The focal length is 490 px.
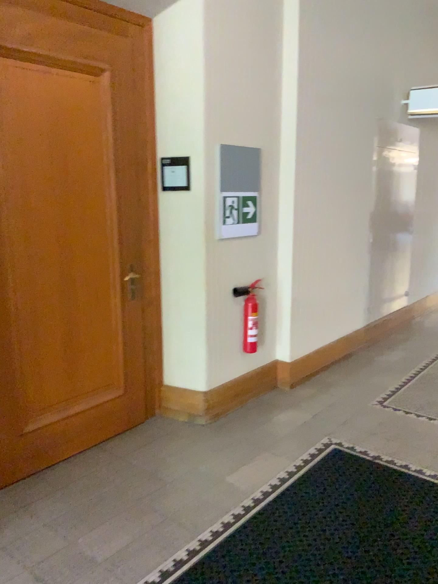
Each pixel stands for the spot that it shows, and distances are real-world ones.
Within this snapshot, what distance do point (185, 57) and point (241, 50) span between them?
53 cm

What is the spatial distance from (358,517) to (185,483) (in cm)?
88

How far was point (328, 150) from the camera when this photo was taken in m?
4.04

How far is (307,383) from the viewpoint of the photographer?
3932 mm

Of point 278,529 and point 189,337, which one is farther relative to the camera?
point 189,337

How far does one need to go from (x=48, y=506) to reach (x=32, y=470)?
33 centimetres

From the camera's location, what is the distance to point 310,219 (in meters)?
3.91

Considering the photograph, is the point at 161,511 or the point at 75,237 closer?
the point at 161,511

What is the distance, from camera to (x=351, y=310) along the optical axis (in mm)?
4750

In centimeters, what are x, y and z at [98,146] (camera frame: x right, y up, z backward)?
(-69, 80, -279)

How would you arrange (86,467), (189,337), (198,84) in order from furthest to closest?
(189,337) > (198,84) > (86,467)

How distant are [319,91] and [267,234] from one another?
4.08 ft

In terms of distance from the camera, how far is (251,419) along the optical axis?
3312mm

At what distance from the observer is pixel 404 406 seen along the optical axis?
11.4ft

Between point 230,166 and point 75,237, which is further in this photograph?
point 230,166

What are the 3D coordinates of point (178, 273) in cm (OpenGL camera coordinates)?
(-26, 8, -314)

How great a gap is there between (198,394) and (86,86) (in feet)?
6.57

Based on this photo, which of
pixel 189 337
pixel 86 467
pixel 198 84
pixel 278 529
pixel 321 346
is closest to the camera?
pixel 278 529

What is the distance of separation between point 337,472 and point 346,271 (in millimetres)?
2284

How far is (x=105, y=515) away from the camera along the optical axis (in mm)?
2328

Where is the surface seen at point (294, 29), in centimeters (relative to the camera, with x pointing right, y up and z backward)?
(53, 179, -341)

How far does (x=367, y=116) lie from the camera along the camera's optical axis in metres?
4.57

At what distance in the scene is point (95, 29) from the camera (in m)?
2.70
